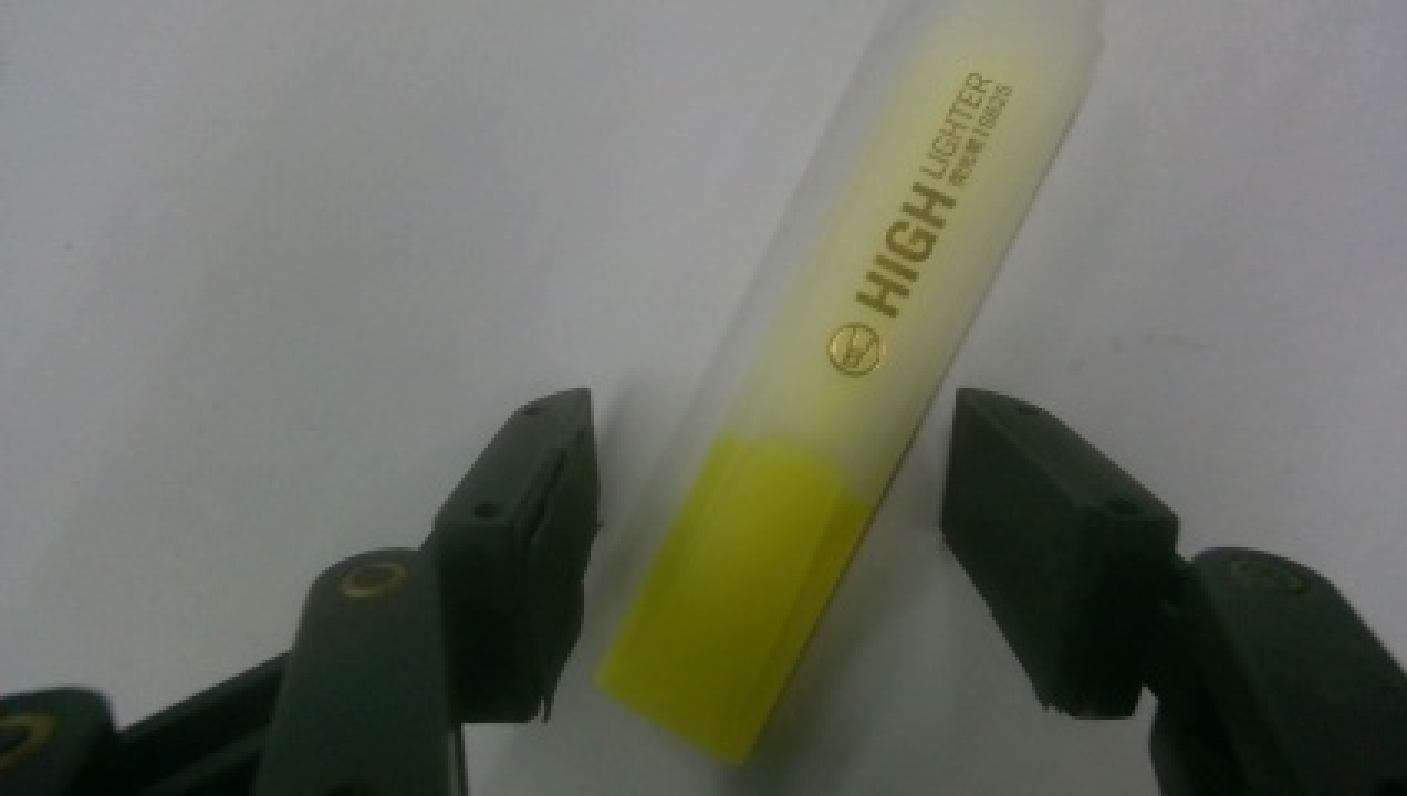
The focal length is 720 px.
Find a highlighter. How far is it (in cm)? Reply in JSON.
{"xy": [954, 111], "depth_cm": 10.6}
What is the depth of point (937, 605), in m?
0.113
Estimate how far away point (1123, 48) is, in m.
0.118
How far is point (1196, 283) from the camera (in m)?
0.114
